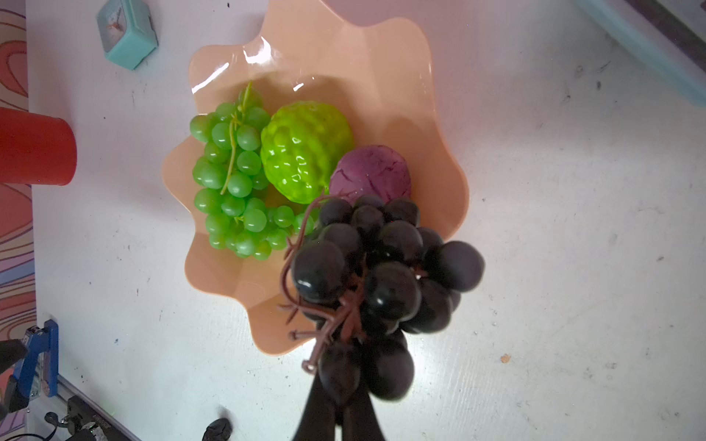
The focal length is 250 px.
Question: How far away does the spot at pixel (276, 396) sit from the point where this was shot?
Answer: 0.286m

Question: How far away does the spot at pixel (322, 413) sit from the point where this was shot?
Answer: 0.063m

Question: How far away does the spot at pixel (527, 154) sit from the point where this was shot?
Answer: 0.181m

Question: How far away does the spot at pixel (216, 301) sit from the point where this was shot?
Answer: 0.312m

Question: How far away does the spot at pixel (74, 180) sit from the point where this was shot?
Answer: 0.414m

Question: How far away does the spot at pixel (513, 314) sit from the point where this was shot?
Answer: 0.192m

